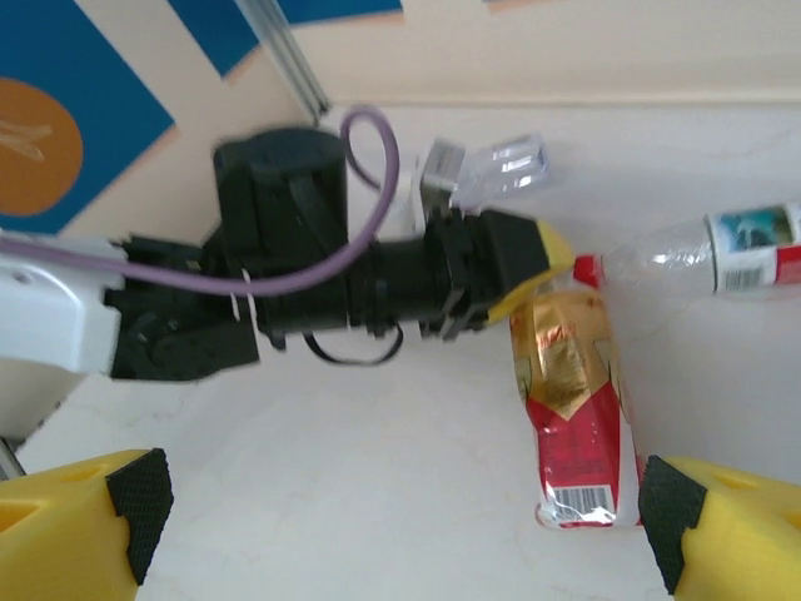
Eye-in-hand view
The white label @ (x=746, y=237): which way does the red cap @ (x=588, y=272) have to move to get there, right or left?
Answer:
right
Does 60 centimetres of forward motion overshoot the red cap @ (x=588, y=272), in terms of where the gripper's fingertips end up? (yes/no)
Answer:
yes
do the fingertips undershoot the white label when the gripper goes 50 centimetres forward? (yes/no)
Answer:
no
